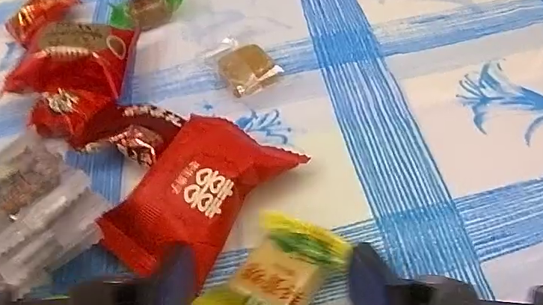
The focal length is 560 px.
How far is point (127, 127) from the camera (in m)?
0.219
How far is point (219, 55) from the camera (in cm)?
26.3
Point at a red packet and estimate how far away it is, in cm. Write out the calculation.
Pixel: (189, 199)
Endpoints: (157, 160), (232, 224)
Span in the image = √((232 − 157)² + (224 − 160)²) = 99 px
Physical span ≈ 3.4 cm
Depth = focal length × physical span / span in the image = 560 × 3.4 / 99 = 19.2 cm
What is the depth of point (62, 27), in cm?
25.4
